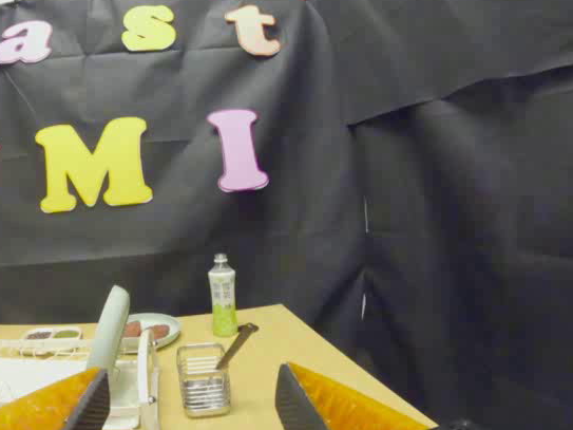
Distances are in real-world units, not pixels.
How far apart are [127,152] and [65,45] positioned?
53.7cm

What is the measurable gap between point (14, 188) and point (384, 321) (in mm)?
1299

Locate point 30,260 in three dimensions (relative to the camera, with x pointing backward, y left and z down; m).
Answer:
(-0.788, 0.748, 0.148)

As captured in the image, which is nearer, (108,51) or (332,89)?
(108,51)

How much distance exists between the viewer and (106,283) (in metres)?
0.887

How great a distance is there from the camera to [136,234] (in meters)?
0.936

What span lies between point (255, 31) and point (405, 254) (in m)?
1.047

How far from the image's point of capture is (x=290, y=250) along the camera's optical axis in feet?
3.658

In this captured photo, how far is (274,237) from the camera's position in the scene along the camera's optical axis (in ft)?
3.618

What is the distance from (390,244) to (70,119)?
1.118 m

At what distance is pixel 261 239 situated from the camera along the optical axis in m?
1.086

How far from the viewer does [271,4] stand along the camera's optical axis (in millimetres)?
1167

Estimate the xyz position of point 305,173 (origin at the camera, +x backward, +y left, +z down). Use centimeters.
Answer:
(-115.1, -6.8, -15.9)

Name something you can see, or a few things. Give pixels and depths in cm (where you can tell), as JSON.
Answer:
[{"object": "dark-handled spoon", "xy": [236, 343]}, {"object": "small dish", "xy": [52, 335]}, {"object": "pale green plate", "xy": [110, 326]}, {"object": "green bottle", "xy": [223, 298], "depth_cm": 73.8}, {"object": "small wire basket", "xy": [204, 379]}, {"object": "white dish rack", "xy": [8, 377], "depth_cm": 38.6}]

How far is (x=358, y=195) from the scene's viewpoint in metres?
1.198

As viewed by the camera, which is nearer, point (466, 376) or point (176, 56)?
point (466, 376)

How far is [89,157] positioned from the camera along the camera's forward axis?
0.891 meters

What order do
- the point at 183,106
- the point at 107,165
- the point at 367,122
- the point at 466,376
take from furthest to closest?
1. the point at 367,122
2. the point at 183,106
3. the point at 107,165
4. the point at 466,376
